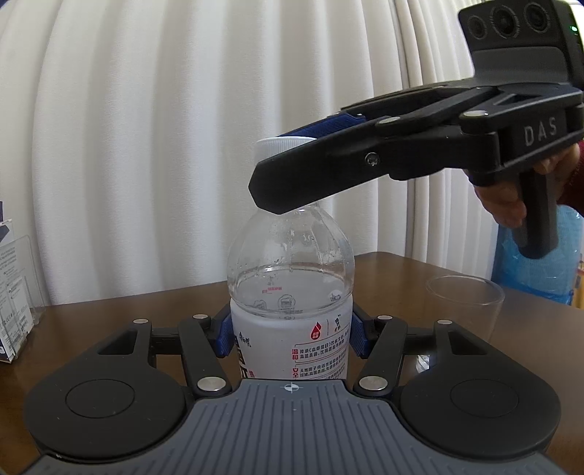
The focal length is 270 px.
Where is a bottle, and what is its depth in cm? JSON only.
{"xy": [291, 264], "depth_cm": 9.7}
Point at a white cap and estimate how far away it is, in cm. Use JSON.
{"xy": [266, 147], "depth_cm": 10.4}
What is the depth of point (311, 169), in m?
0.083
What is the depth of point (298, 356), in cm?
9.8
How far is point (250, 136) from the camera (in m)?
0.479
